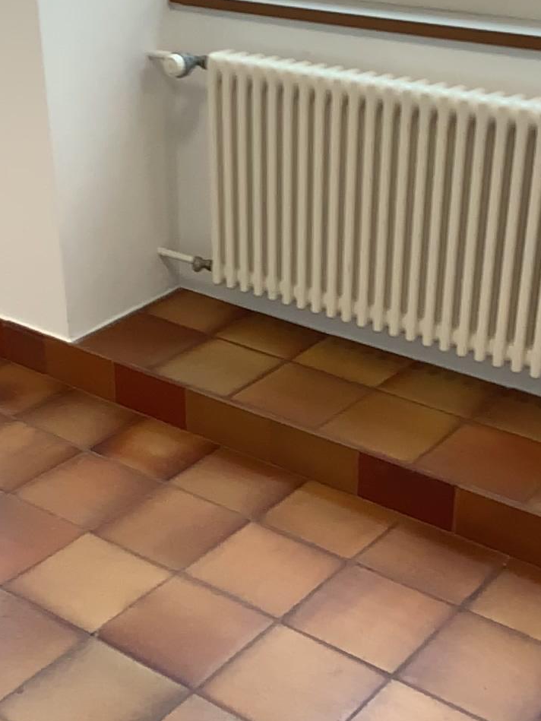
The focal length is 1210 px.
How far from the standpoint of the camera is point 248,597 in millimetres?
2361

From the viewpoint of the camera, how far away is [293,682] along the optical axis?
7.02ft

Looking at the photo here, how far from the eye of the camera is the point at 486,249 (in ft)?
8.83

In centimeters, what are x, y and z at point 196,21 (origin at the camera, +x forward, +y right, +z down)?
(306, -19, -85)

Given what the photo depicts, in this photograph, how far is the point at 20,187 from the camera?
118 inches

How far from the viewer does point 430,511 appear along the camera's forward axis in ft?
8.45

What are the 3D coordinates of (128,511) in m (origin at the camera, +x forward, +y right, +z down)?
(2.63, -0.31, 0.33)

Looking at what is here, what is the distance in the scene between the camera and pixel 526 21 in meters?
2.65

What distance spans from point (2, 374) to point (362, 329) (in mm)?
978

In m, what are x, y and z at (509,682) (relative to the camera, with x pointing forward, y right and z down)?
(2.14, 0.42, 0.57)

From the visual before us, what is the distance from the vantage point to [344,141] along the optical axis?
2.82 m

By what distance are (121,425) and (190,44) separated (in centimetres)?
98

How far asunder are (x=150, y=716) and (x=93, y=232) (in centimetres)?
144

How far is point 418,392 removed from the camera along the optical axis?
2.91 m

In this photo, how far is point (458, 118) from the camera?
8.52ft
